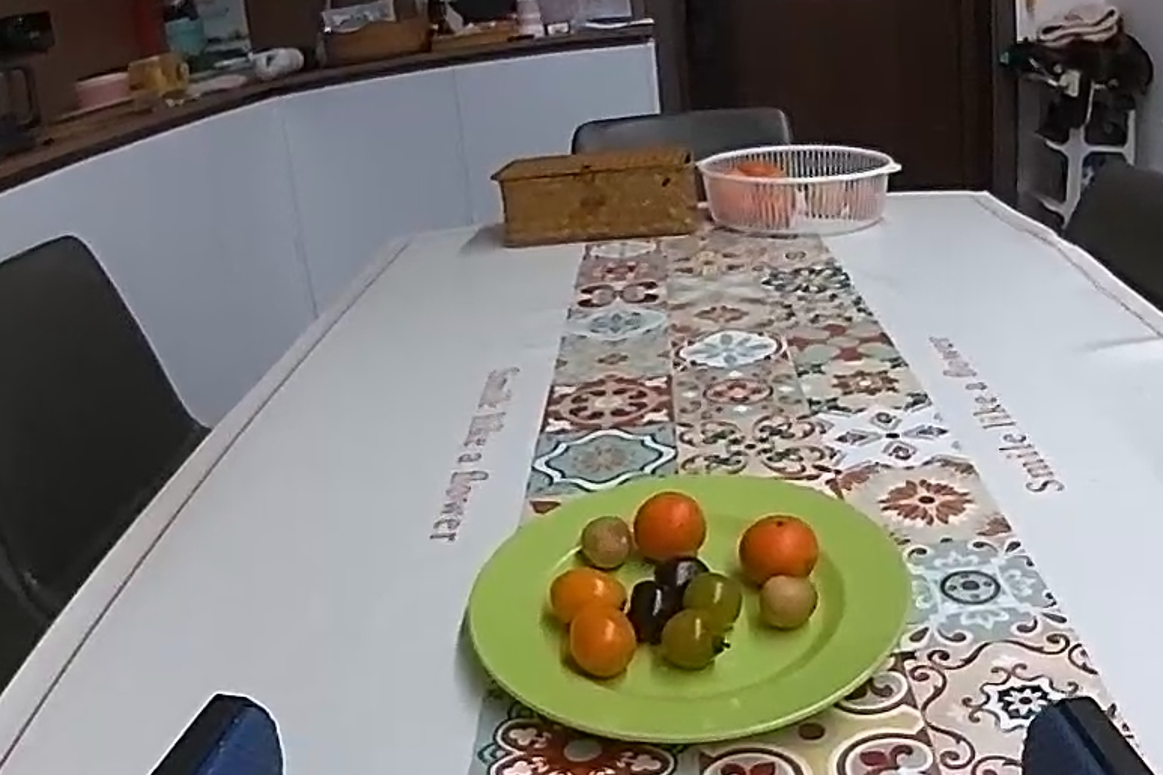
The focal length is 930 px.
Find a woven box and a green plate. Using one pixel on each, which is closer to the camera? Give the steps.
Woven box: at (641, 191), depth: about 115.0 cm
Green plate: at (766, 680), depth: about 40.9 cm
Depths: 40.9 < 115.0
Answer: green plate
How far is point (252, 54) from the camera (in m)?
2.142
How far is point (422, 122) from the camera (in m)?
2.010
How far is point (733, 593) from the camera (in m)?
0.443
